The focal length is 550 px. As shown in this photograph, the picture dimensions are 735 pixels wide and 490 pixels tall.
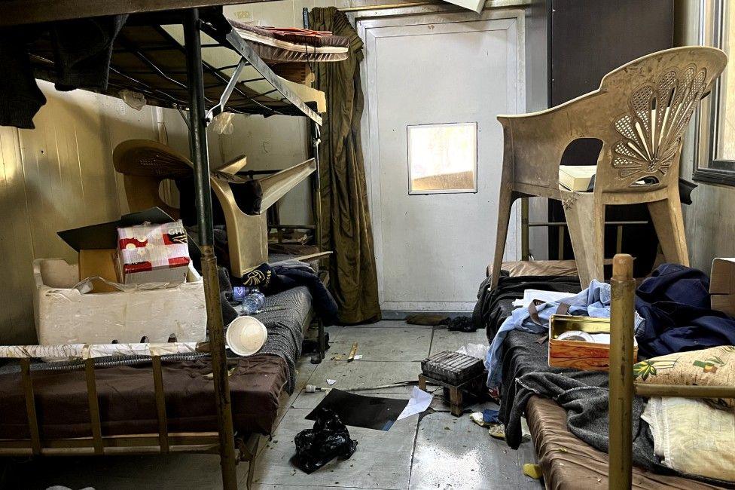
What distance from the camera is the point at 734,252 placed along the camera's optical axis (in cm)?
255

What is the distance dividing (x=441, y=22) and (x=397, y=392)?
302 centimetres

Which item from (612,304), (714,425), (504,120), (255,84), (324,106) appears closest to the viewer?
(612,304)

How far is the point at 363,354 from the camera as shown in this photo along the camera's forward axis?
4.03 m

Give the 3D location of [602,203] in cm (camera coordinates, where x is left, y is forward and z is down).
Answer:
(-92, 216, -16)

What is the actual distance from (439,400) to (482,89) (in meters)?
2.66

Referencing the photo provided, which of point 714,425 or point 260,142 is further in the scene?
point 260,142

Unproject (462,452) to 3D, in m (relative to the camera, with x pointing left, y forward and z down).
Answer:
(-0.45, 2.61, 0.99)

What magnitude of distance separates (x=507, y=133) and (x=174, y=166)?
1.92 m

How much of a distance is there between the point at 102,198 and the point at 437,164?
8.70ft

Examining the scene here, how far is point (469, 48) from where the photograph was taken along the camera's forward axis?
14.9 feet

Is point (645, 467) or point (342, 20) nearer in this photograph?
point (645, 467)

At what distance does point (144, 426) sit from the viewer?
188 centimetres

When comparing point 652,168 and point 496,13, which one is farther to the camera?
point 496,13

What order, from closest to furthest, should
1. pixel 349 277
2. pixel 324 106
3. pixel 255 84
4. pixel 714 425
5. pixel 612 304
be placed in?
pixel 612 304, pixel 714 425, pixel 255 84, pixel 324 106, pixel 349 277

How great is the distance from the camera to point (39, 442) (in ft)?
6.13

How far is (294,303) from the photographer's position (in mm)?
3018

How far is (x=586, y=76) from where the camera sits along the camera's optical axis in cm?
335

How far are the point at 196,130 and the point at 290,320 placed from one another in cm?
122

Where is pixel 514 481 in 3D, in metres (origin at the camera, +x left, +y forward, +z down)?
(-0.63, 2.36, 1.01)

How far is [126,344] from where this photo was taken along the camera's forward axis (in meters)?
1.83

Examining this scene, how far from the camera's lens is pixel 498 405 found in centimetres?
307

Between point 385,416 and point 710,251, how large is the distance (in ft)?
6.25
